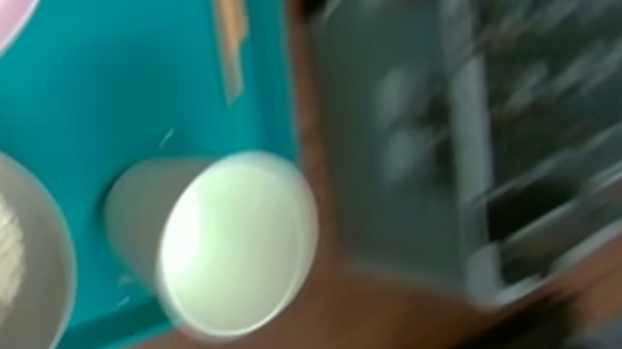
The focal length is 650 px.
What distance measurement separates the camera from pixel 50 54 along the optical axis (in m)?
0.290

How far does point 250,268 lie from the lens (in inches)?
11.04

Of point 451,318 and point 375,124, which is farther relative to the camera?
point 451,318

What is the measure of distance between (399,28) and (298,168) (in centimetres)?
10.0

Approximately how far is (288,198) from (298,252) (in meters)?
0.025

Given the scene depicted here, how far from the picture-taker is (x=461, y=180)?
0.342 m

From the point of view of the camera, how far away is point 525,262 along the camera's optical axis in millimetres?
395

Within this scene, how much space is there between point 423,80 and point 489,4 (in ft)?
0.471

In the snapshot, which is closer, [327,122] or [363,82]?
[363,82]

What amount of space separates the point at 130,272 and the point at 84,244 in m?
0.030

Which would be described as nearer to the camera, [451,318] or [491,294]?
[491,294]

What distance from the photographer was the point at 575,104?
51.5 cm

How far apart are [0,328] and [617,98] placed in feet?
1.545

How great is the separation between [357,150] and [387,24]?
0.251 feet

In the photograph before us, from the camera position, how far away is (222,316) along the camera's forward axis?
10.65 inches

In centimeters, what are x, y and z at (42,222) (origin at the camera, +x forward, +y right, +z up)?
(26.6, -11.6, -2.0)

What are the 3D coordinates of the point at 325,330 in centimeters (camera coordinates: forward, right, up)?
(42.6, 0.9, -10.2)

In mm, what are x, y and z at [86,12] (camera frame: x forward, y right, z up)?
(299, -106, 77)

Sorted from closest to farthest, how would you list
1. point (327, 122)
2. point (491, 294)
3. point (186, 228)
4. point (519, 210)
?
point (186, 228) < point (491, 294) < point (327, 122) < point (519, 210)

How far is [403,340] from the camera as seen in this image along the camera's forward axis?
47.5 cm

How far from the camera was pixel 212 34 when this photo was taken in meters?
0.344

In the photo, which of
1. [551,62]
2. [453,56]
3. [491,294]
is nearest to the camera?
[453,56]

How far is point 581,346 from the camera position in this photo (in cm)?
60.0
